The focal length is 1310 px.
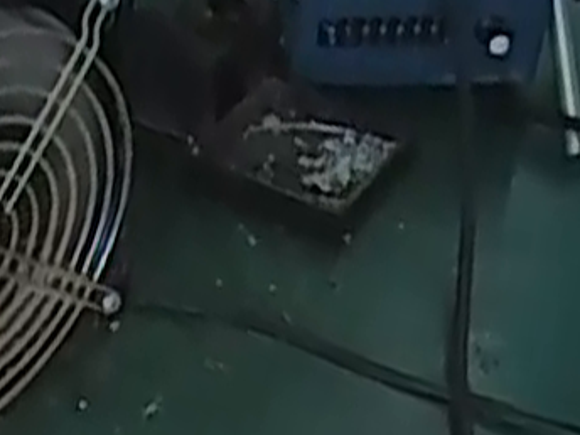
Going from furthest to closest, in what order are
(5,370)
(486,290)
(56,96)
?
1. (486,290)
2. (5,370)
3. (56,96)

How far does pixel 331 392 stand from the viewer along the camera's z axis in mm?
432

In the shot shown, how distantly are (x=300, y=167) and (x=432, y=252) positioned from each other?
0.187 ft

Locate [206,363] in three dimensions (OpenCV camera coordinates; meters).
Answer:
(-0.028, 0.048, 0.433)

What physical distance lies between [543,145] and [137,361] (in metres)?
0.180

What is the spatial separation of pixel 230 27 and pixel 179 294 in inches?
3.69

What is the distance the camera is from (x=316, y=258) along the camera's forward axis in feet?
1.542

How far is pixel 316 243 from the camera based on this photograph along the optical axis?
18.61 inches

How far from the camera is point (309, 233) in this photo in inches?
18.67

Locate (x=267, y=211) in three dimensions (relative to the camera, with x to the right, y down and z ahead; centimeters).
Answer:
(-0.8, -0.2, 47.4)

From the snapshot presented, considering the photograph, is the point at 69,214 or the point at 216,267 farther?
the point at 216,267

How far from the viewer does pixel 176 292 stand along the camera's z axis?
1.478 ft

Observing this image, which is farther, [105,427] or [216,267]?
[216,267]

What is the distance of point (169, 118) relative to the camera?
464 mm

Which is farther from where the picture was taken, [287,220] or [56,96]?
[287,220]

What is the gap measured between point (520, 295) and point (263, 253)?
0.116 metres

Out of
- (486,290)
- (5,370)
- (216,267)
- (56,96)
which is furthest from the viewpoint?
(486,290)

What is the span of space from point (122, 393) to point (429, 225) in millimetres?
140

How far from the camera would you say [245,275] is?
46.1cm

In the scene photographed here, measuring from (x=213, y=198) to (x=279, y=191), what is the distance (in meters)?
0.024

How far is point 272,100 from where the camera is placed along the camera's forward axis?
1.629ft

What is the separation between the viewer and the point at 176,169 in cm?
46.3

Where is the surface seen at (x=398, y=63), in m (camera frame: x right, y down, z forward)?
(0.040, -0.057, 0.489)
